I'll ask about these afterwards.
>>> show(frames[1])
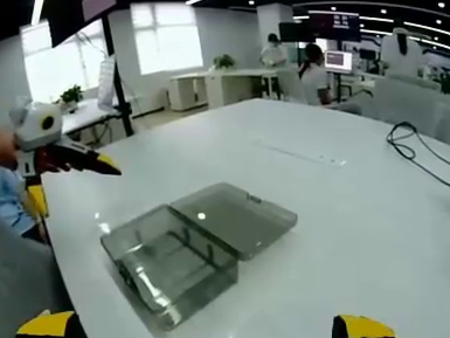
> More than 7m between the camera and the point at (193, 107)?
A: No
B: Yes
A
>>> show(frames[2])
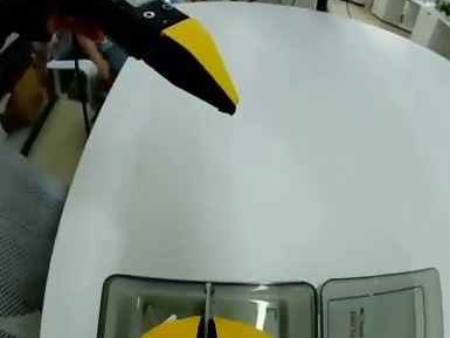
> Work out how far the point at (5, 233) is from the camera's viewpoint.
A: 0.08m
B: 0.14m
B
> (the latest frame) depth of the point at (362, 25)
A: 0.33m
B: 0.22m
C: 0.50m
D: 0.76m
C
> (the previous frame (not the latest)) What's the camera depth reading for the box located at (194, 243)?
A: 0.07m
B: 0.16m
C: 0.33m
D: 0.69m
C
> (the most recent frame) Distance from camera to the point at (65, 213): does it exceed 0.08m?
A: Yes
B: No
A
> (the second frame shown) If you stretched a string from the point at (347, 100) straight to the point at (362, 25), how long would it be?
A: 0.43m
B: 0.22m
A
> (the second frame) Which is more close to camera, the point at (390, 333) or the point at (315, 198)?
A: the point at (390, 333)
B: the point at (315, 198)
A
